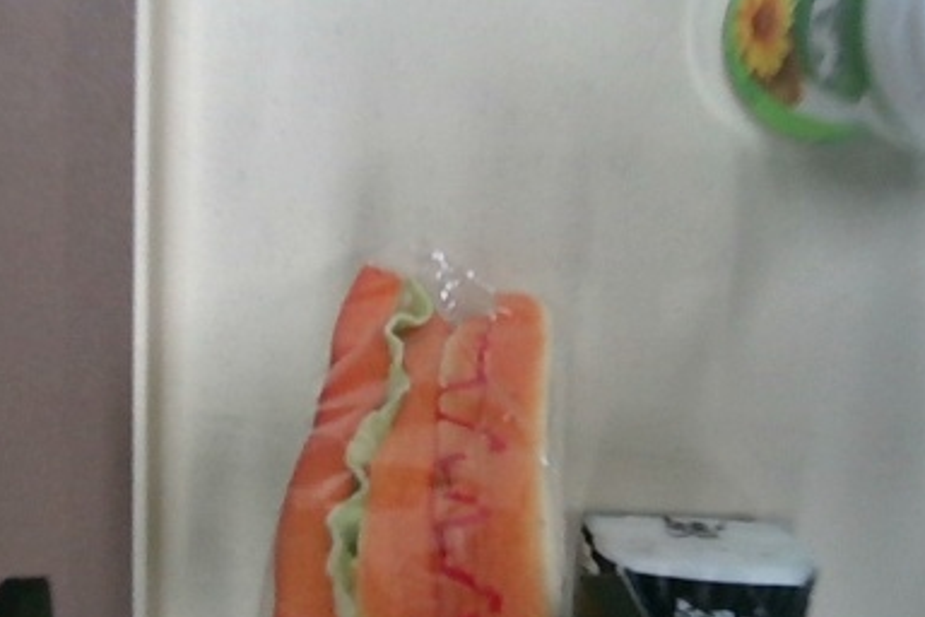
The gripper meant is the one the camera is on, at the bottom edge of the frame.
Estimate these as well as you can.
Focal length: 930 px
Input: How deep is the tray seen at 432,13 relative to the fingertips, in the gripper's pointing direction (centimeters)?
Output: 7.8cm
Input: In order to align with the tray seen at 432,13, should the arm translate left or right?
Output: Right
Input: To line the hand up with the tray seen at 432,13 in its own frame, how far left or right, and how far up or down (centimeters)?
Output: Right: 2.1cm, then up: 10.5cm
